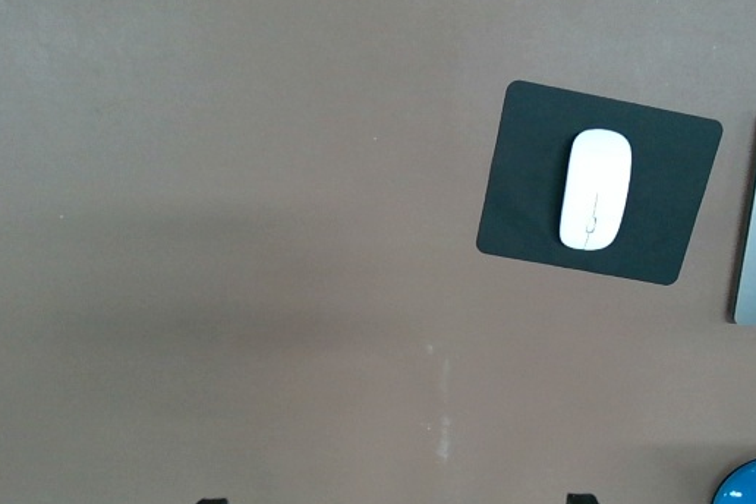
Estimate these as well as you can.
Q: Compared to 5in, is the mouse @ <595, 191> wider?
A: no
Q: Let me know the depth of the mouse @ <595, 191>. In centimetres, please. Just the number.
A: 52.3
